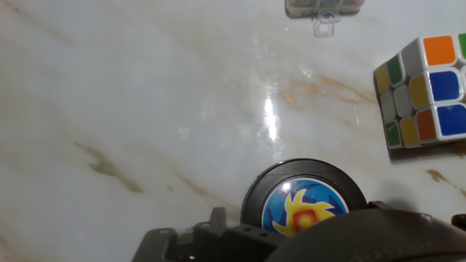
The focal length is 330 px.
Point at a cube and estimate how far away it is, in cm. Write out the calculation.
Location: (429, 54)
Opposite edges: (425, 37), (433, 68)
Size in pixels = sqrt((433 - 425)**2 + (68 - 37)**2) = 32 px
Actual size ~ 1.6 cm
Depth = focal length * actual size / size in pixels = 330 * 1.6 / 32 = 16.5 cm
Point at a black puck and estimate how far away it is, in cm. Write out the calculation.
Location: (303, 192)
Opposite edges: (241, 216), (347, 175)
Size in pixels = sqrt((347 - 241)**2 + (216 - 175)**2) = 114 px
Actual size ~ 6.4 cm
Depth = focal length * actual size / size in pixels = 330 * 6.4 / 114 = 18.5 cm
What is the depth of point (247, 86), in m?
0.23
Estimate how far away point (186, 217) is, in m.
0.22
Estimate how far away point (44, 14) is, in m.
0.24
